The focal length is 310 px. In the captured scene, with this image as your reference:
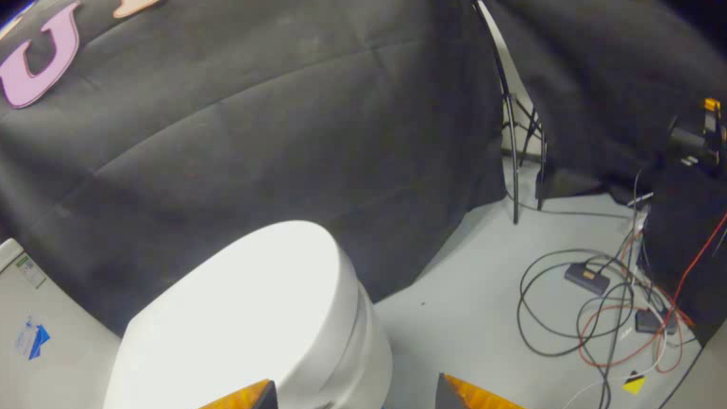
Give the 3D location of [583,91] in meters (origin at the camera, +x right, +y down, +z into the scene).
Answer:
(0.536, -0.367, 0.579)

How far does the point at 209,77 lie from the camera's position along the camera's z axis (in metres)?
0.531

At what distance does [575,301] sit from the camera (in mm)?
547

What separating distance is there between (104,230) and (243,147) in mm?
409

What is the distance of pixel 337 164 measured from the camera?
0.663 m

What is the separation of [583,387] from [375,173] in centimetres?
67.2

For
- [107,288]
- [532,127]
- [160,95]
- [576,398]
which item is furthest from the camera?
[532,127]

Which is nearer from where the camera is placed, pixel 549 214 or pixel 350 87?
pixel 350 87

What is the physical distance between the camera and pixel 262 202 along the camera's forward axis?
64.3cm

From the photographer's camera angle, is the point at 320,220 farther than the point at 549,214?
No

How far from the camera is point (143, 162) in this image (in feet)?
1.767

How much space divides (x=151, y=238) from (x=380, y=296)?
640 millimetres

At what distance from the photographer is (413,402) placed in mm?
503

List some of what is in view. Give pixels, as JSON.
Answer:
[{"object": "white tank", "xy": [19, 342]}, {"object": "white toilet", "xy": [349, 361]}]

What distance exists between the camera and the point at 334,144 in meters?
0.646

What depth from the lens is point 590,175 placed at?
2.467 feet

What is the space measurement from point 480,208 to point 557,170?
33.4cm

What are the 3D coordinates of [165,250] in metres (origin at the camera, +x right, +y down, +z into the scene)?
(-0.464, 0.100, 0.615)
